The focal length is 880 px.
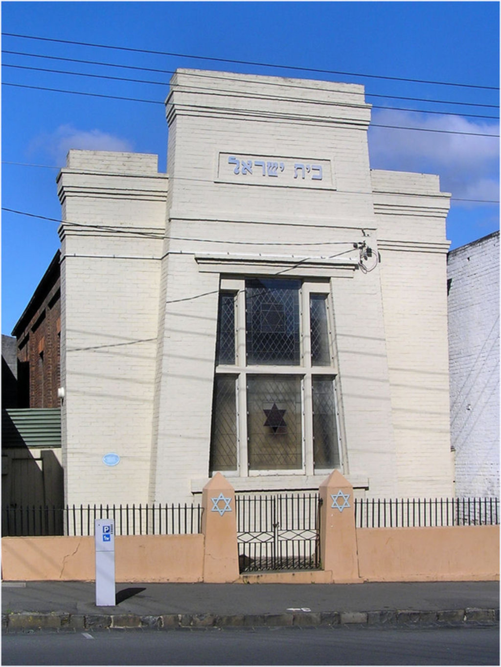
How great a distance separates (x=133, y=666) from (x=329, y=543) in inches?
250

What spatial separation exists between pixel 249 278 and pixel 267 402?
2402 mm

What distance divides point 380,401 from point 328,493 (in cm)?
278

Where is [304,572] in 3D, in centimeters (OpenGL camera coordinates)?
(90, -398, -1467)

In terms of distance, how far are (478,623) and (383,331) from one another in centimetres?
615

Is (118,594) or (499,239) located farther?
(499,239)

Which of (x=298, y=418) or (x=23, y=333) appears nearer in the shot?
(x=298, y=418)

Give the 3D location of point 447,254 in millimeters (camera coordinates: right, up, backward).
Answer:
(4496, 1799, -20125)

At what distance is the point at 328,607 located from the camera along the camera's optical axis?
12.8 m

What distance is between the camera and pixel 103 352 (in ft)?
52.7

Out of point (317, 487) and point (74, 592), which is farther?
point (317, 487)

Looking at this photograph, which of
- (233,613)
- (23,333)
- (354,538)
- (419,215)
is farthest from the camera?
(23,333)

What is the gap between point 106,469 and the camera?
623 inches

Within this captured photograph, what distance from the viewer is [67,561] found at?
1416 cm

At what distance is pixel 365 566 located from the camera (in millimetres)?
14992

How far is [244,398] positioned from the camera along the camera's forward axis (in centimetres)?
1645

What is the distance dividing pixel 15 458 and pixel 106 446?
3.04 metres

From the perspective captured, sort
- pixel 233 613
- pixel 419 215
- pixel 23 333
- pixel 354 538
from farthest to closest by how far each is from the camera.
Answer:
pixel 23 333
pixel 419 215
pixel 354 538
pixel 233 613

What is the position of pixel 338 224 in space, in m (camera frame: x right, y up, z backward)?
(1.71, 2.12, -17.16)

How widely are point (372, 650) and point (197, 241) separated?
8.50 meters

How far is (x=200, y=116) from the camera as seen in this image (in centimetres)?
1670

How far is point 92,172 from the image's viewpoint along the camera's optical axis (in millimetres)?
16281

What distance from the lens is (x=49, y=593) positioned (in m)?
13.1
